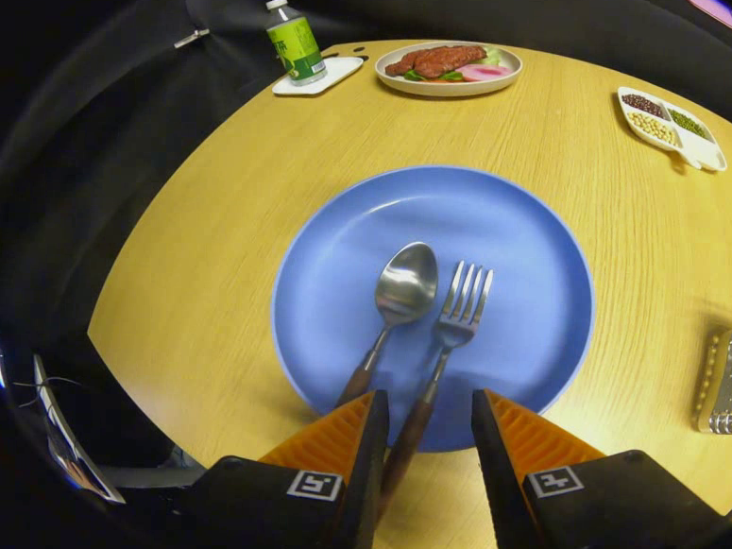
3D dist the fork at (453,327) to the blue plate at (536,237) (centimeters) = 9
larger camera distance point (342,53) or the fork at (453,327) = point (342,53)
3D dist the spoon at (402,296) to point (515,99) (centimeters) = 32
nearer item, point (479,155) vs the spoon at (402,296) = spoon at (402,296)
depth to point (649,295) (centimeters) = 15
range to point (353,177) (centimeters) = 28
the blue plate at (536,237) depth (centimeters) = 19
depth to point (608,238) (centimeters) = 18
